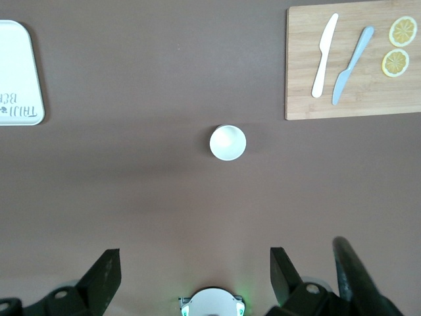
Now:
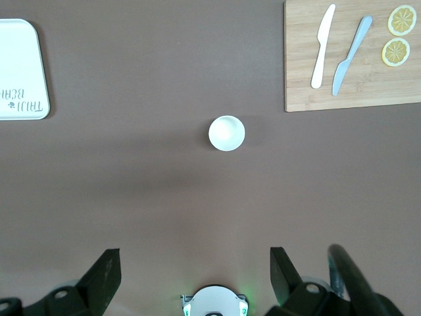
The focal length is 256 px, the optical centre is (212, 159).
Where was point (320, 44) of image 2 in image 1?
[321, 53]
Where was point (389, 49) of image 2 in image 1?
[389, 59]
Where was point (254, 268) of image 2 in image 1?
[251, 270]
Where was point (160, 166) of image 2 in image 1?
[159, 173]
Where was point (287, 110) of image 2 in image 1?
[287, 118]
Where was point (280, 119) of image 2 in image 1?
[280, 127]
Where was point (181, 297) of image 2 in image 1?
[179, 298]
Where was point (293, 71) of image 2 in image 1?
[294, 80]
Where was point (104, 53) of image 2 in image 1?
[101, 58]
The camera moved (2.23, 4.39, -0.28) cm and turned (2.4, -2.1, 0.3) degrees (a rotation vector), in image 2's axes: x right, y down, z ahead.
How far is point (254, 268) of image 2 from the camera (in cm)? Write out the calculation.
Match in image 1: (251, 270)
Lens distortion: small
Without the rotation = (251, 270) rotated by (-2.4, 2.1, -0.3) degrees = (262, 284)
Disparity in y = 284 - 268 = 16 px
Pixels from centre = 284 - 159 = 125 px
Depth = (focal length * move down - pixels from centre * move ahead) / disparity = (256 * 4.39 - 125 * (-0.28)) / 16 = (1123.84 - (-35)) / 16 = 1158.84 / 16 = 72.4 cm
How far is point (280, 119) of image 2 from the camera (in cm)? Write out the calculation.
Match in image 1: (280, 127)
Lens distortion: small
Without the rotation = (280, 127) rotated by (-2.4, 2.1, -0.3) degrees = (290, 137)
Disparity in y = 137 - 119 = 18 px
Pixels from centre = 137 - 159 = -22 px
Depth = (focal length * move down - pixels from centre * move ahead) / disparity = (256 * 4.39 - (-22) * (-0.28)) / 18 = (1123.84 - 6.16) / 18 = 1117.68 / 18 = 62.1 cm
